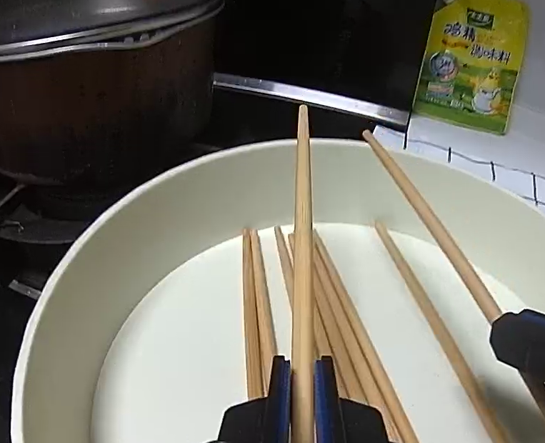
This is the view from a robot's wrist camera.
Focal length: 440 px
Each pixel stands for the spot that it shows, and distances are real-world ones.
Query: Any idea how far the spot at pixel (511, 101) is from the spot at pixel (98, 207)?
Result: Straight line: 18.9 in.
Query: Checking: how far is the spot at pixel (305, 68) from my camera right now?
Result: 19.6 in.
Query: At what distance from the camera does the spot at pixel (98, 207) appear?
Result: Around 10.2 in.
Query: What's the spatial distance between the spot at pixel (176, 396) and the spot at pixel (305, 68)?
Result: Just about 16.3 in.
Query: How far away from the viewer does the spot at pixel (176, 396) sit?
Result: Roughly 7.3 in.
